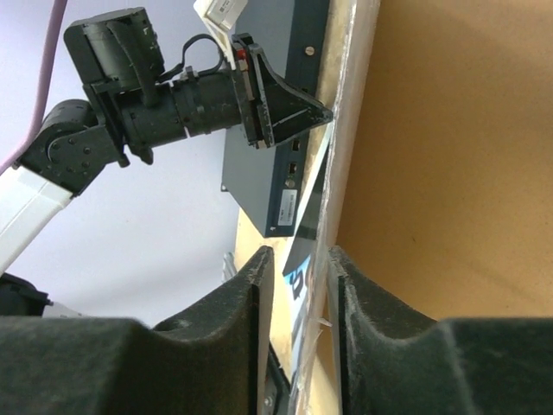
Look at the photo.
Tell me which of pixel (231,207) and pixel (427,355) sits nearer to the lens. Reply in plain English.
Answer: For pixel (231,207) versus pixel (427,355), closer to the camera is pixel (427,355).
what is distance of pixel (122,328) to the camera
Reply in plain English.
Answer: The image puts pixel (122,328) at a depth of 3.5 centimetres.
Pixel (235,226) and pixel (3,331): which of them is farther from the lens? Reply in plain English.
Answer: Of pixel (235,226) and pixel (3,331), the one with the larger depth is pixel (235,226).
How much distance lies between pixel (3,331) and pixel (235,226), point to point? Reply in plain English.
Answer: A string stretched from pixel (3,331) to pixel (235,226) would measure 81.9 centimetres.
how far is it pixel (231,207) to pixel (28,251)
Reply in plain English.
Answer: The estimated distance from pixel (28,251) to pixel (231,207) is 39.2 centimetres.
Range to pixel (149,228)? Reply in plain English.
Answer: From where the picture was taken, pixel (149,228) is about 79.6 centimetres away.
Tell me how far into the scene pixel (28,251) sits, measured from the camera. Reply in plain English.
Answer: Measured from the camera, pixel (28,251) is 74.1 centimetres away.
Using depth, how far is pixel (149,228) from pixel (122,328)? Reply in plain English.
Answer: Pixel (122,328) lies at a distance from pixel (149,228) of about 80.1 centimetres.
